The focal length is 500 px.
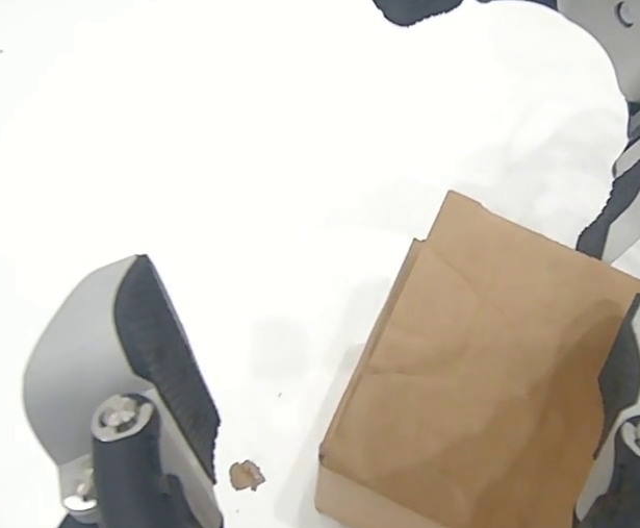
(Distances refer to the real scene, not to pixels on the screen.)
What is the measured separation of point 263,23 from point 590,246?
316mm

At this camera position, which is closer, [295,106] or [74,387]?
[74,387]

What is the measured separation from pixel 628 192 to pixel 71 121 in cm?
29.7

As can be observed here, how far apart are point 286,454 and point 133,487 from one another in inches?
5.30

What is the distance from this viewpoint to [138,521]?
0.072m

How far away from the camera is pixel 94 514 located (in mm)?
85

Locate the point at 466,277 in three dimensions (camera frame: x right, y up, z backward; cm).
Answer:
(3.9, -0.4, -12.9)

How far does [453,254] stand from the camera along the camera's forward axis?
132mm

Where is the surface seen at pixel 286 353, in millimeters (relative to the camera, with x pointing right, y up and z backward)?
(-15, -41, -229)

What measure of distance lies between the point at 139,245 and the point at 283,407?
0.366 ft

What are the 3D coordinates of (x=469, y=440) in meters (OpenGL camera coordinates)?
(0.038, -0.045, -0.122)

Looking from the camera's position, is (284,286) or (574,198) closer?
(284,286)

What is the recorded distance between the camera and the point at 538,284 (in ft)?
0.409

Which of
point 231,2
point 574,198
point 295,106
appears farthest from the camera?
point 231,2

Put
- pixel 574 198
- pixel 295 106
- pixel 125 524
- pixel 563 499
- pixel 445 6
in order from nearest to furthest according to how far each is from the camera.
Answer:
pixel 125 524
pixel 563 499
pixel 445 6
pixel 574 198
pixel 295 106

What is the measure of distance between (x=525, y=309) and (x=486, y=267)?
0.015 meters

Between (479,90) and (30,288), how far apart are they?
302 millimetres

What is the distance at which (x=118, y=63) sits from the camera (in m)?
0.342

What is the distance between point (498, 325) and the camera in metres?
0.124

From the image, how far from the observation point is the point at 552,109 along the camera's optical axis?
1.120ft

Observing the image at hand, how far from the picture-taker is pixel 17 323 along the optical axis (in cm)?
23.3

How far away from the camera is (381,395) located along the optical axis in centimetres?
12.9
